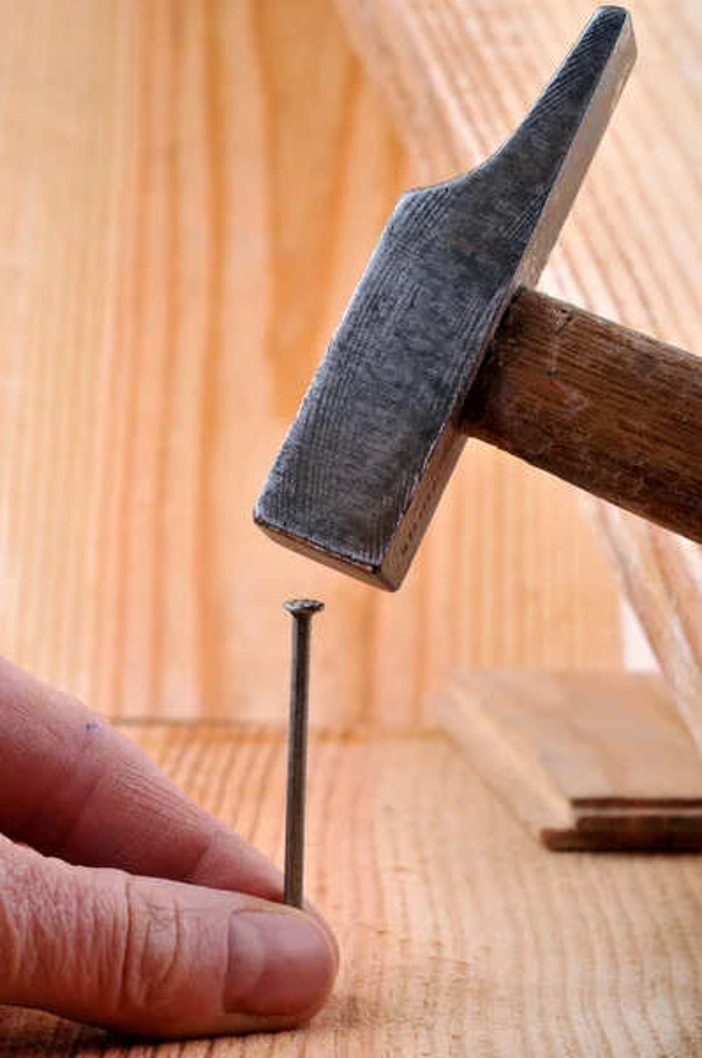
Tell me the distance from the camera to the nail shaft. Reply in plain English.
Close to 30.0 centimetres.
